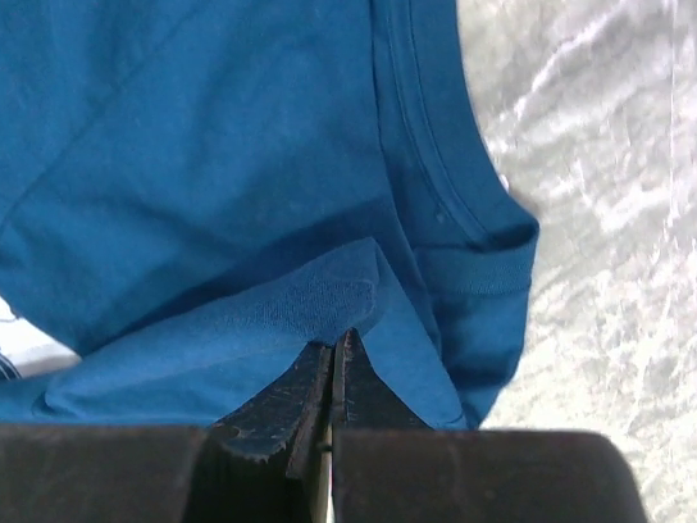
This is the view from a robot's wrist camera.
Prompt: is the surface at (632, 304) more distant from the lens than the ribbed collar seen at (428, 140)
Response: Yep

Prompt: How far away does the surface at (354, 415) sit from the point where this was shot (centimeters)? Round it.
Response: 8 centimeters

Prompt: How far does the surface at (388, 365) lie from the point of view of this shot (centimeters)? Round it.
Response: 21 centimeters

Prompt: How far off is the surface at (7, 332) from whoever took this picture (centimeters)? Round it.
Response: 25 centimeters

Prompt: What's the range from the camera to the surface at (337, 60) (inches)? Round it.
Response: 8 inches

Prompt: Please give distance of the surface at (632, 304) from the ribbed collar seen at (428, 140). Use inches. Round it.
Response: 5 inches

